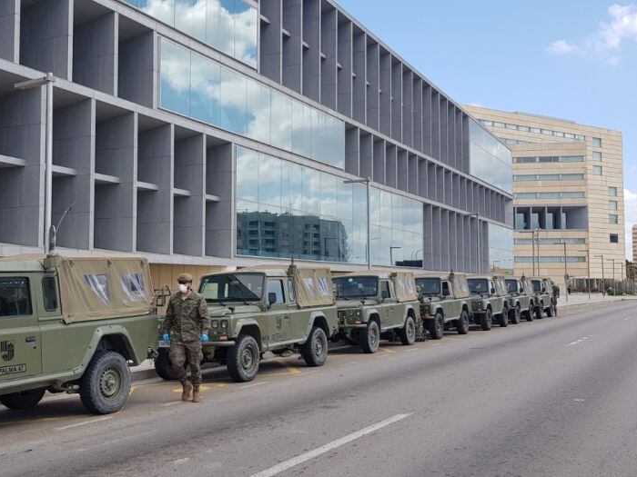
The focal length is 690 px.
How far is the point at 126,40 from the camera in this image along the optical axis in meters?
28.9

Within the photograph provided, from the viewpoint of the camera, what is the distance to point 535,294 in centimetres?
3589

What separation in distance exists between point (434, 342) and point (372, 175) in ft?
92.1

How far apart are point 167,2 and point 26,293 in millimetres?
23843

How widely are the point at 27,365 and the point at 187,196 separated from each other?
2360cm

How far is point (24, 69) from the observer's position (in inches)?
906

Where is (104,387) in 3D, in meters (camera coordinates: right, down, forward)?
(-2.97, 2.07, 9.37)

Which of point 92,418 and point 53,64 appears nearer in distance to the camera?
point 92,418

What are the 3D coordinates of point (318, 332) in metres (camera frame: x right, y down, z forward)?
(-0.02, 2.08, 15.26)

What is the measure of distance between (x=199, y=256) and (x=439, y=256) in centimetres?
3329

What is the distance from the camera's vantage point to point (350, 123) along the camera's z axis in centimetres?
4602

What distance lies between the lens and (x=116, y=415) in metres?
9.28

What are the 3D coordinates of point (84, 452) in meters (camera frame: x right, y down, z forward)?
(-2.46, 2.26, 7.07)

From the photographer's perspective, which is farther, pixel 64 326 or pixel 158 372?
pixel 158 372

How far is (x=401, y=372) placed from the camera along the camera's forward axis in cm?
1400

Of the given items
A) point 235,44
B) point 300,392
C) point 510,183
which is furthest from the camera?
point 510,183

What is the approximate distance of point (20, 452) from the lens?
712cm

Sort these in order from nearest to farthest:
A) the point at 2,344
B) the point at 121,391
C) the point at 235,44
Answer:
the point at 2,344
the point at 121,391
the point at 235,44

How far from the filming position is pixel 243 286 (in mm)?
13787

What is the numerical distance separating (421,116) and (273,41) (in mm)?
23917

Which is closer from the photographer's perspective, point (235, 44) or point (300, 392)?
point (300, 392)

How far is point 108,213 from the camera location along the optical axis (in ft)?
90.1

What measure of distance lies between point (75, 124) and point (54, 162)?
68.4 inches
